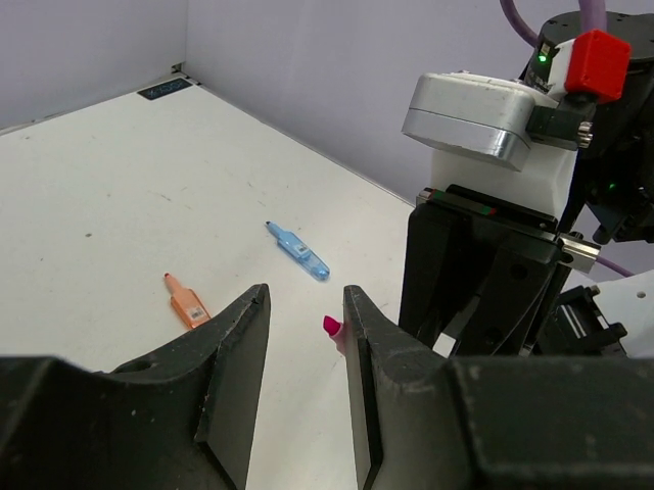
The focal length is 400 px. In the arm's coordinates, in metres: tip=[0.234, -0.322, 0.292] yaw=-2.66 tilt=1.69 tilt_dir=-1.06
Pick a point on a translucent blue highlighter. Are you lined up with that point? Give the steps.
Translucent blue highlighter: at (289, 242)
Going straight down, the gripper lands: below the image
Error right in the image ≈ 0.034 m
Error up in the image ≈ 0.299 m
Image right, in the arm's axes = (cos(yaw), sin(yaw)) = (cos(-2.66), sin(-2.66)) = (-0.886, -0.463)
Image up, in the arm's axes = (-sin(yaw), cos(yaw)) = (0.463, -0.886)
Move = error right · image right + error up · image up = 0.034 · (-0.886, -0.463) + 0.299 · (0.463, -0.886) = (0.108, -0.281) m
Target = tip + move = (0.234, -0.322) + (0.108, -0.281) = (0.342, -0.603) m
Distance to move = √(0.108² + (-0.281)²) = 0.301 m
Lined up (within 0.02 m)? 0.301 ≥ 0.02, so no
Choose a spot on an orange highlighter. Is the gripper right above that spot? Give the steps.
Orange highlighter: at (185, 300)
Going straight down, the gripper lands: below the image
Error right in the image ≈ -0.073 m
Error up in the image ≈ 0.178 m
Image right, in the arm's axes = (cos(yaw), sin(yaw)) = (cos(-2.66), sin(-2.66)) = (-0.886, -0.463)
Image up, in the arm's axes = (-sin(yaw), cos(yaw)) = (0.463, -0.886)
Move = error right · image right + error up · image up = -0.073 · (-0.886, -0.463) + 0.178 · (0.463, -0.886) = (0.147, -0.124) m
Target = tip + move = (0.234, -0.322) + (0.147, -0.124) = (0.381, -0.446) m
Distance to move = √(0.147² + (-0.124)²) = 0.192 m
Lined up (within 0.02 m)? 0.192 ≥ 0.02, so no
